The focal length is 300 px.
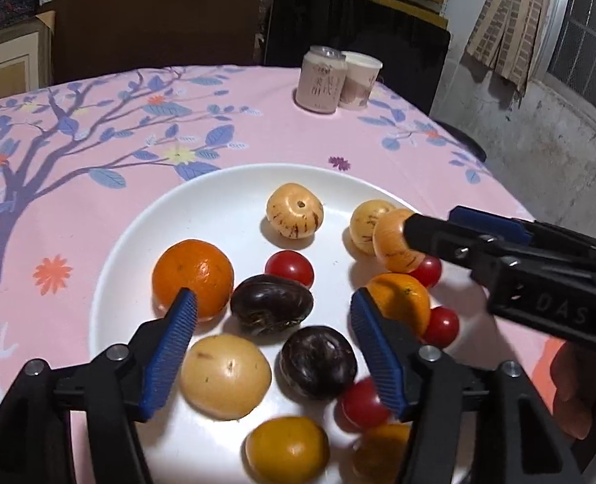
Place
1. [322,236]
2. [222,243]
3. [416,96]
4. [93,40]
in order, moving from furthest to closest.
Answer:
1. [416,96]
2. [93,40]
3. [322,236]
4. [222,243]

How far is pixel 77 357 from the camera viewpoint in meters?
0.134

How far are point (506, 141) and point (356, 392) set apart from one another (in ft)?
5.193

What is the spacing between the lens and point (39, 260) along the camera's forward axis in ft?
0.530

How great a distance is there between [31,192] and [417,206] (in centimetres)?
39.3

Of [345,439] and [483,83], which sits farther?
[483,83]

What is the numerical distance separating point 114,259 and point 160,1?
3.809 feet

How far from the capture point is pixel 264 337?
17.4 centimetres

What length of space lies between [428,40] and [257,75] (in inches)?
50.60

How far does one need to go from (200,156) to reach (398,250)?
213 mm

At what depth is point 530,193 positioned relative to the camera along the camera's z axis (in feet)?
3.725

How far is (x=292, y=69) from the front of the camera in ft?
1.706

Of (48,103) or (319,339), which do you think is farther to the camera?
(48,103)

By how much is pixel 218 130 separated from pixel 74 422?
31.8 centimetres

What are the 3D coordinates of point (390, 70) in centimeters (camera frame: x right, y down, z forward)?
(47.6, -83.0, 127.1)

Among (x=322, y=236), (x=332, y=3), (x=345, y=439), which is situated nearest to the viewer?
(x=345, y=439)

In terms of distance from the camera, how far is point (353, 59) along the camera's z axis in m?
0.401

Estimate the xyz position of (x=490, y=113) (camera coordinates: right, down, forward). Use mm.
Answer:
(1021, -636, 1235)

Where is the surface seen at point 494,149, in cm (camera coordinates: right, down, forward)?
(103.6, -45.0, 127.5)

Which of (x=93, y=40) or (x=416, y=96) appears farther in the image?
(x=416, y=96)

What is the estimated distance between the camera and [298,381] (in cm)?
14.0

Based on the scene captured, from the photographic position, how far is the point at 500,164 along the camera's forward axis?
1267mm

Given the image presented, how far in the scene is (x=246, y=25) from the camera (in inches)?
38.14
